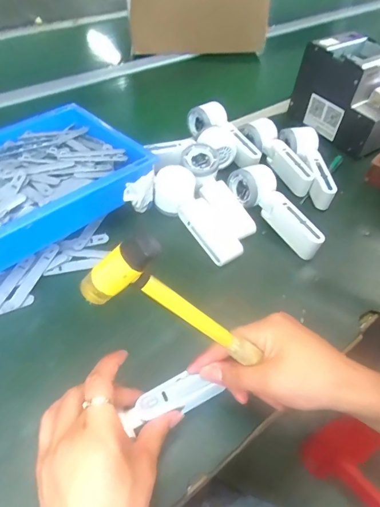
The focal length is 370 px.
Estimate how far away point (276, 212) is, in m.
0.51
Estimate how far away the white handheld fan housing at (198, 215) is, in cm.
52.4
